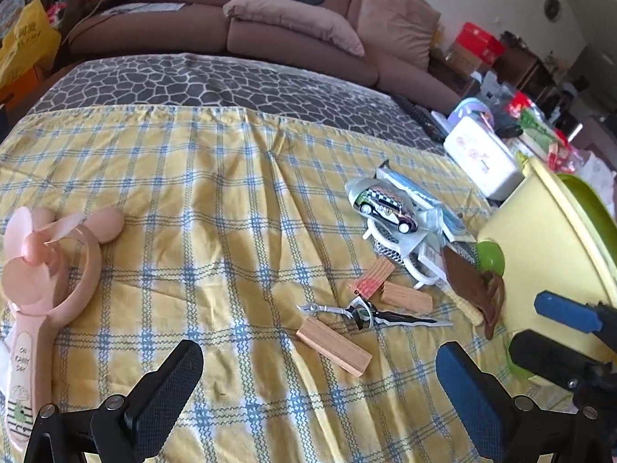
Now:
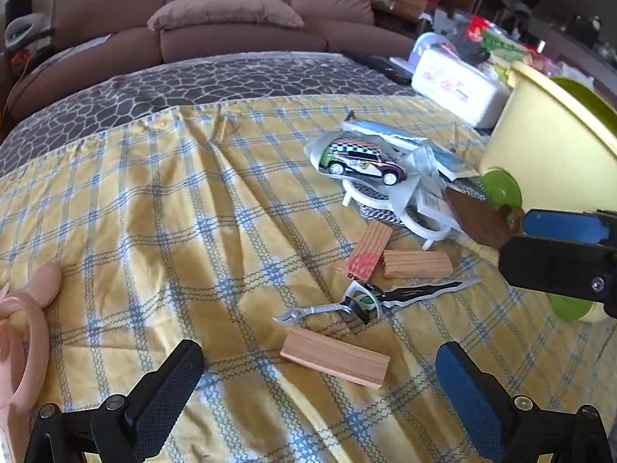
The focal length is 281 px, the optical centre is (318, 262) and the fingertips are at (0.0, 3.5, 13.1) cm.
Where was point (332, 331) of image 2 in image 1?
[335, 327]
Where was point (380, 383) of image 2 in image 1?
[362, 372]
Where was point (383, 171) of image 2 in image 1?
[400, 221]
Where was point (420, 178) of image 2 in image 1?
[427, 233]
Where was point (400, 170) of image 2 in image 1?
[413, 224]
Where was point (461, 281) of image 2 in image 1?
[436, 320]
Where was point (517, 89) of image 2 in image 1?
[528, 180]
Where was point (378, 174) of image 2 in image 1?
[396, 222]
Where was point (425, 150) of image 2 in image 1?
[437, 211]
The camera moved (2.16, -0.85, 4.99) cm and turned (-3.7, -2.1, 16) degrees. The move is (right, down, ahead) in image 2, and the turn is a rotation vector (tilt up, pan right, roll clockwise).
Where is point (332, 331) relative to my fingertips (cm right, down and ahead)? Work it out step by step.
In image 1: (335, 327)
Lens distortion: small
Without the rotation = (335, 327) rotated by (3.7, 2.1, -16) degrees = (360, 300)
Shift in y = 300 - 331 = -31 px
Pixels from centre = 300 - 262 = 38 px
Depth = (focal length * move down - pixels from centre * move ahead) / shift = (281 * (-0.85) - 38 * 4.99) / (-31) = (-238.85 - 189.62) / (-31) = -428.47 / (-31) = 13.8 cm
Right of the camera = (x - centre x) * depth / focal length = (332 - 318) * 13.8 / 281 = 0.7 cm
Down from the camera = (y - centre y) * depth / focal length = (331 - 262) * 13.8 / 281 = 3.4 cm
From the fingertips = (right, down, depth) - fingertips = (0.7, 3.4, 13.8) - (0.0, 3.5, 13.1) = (0.7, -0.1, 0.7) cm
Between the fingers? maybe
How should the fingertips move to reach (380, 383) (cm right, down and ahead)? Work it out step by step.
In image 1: (362, 372)
Lens distortion: small
Without the rotation = (362, 372) rotated by (3.7, 2.1, -16) degrees = (397, 335)
Shift in y = 335 - 383 = -48 px
Pixels from centre = 335 - 262 = 73 px
Depth = (focal length * move down - pixels from centre * move ahead) / shift = (281 * (-0.85) - 73 * 4.99) / (-48) = (-238.85 - 364.27) / (-48) = -603.12 / (-48) = 12.6 cm
Right of the camera ≈ 3.0 cm
Down from the camera ≈ 5.9 cm
From the fingertips = (right, down, depth) - fingertips = (3.0, 5.9, 12.6) - (0.0, 3.5, 13.1) = (3.0, 2.4, -0.5) cm
Between the fingers? no
